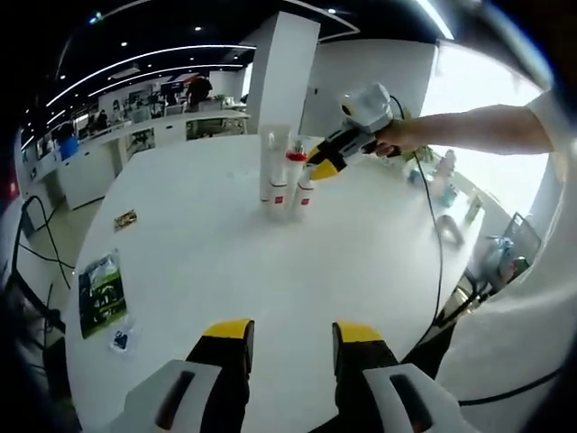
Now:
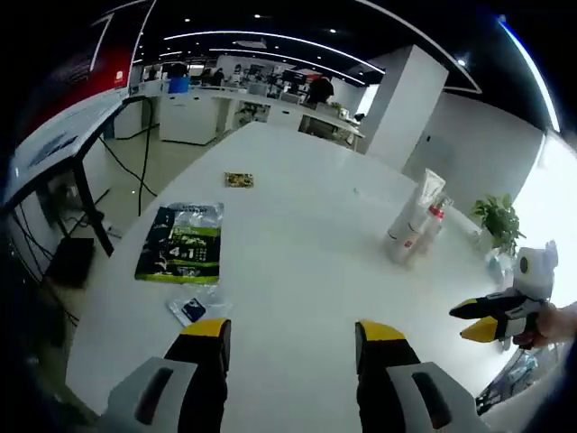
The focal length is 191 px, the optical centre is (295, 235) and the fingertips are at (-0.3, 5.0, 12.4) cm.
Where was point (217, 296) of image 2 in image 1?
[130, 322]
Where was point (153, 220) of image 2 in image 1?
[78, 288]
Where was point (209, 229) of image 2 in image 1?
[111, 274]
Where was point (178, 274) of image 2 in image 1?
[104, 319]
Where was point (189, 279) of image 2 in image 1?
[111, 318]
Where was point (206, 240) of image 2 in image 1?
[113, 283]
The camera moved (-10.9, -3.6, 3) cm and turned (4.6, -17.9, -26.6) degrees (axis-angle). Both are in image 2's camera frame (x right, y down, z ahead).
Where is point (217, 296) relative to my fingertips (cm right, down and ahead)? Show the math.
Match in image 1: (130, 322)
Lens distortion: too large to triangulate
Depth ~ 20.1 cm
Right of the camera ~ -9.0 cm
Down from the camera ~ 7.0 cm
Offset = (right, down, depth) - fingertips = (-9.0, 7.0, 20.1) - (-0.3, 5.0, 12.4) = (-8.7, 2.0, 7.7) cm
Between the fingers? no
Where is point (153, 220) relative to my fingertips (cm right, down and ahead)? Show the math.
Match in image 1: (78, 288)
Lens distortion: too large to triangulate
Depth ~ 24.3 cm
Right of the camera ~ -22.6 cm
Down from the camera ~ -2.5 cm
Offset = (right, down, depth) - fingertips = (-22.6, -2.5, 24.3) - (-0.3, 5.0, 12.4) = (-22.3, -7.5, 11.9) cm
Between the fingers? no
